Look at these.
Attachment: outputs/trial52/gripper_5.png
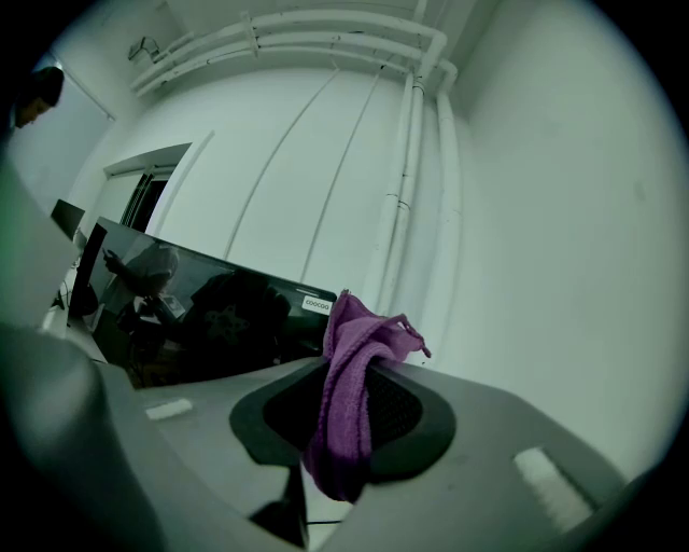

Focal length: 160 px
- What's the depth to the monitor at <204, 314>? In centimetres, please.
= 12
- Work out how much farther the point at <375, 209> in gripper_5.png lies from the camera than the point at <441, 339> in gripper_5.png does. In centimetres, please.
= 14
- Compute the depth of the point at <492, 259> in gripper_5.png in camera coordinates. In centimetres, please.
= 47
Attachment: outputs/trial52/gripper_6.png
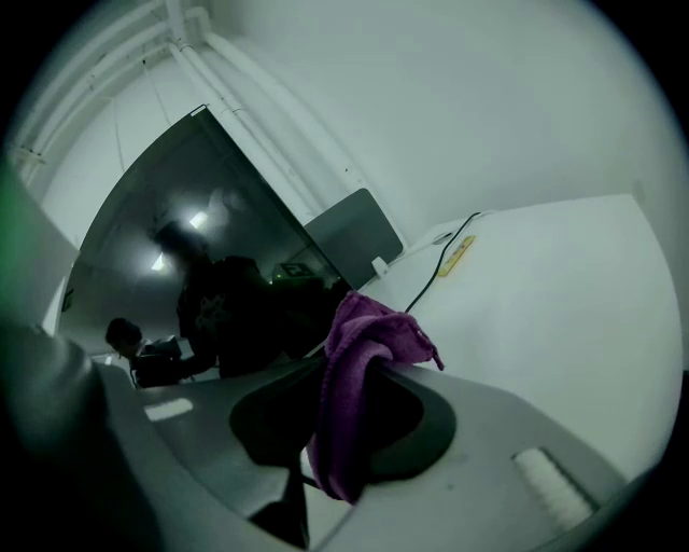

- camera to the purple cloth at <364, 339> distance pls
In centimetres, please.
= 10
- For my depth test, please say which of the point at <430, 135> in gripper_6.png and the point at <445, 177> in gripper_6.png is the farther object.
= point at <445, 177> in gripper_6.png
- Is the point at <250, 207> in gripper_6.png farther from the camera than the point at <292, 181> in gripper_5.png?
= no
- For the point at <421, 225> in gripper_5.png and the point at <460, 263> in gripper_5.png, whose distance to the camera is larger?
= point at <421, 225> in gripper_5.png
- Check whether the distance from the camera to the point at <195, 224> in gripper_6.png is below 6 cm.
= no
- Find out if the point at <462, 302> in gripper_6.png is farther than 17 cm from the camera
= yes
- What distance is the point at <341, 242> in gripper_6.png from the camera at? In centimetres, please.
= 42
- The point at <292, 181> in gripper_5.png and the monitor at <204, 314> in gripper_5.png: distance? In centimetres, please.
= 61
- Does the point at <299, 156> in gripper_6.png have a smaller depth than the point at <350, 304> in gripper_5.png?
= no
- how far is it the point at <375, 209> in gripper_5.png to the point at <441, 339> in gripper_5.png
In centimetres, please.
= 50
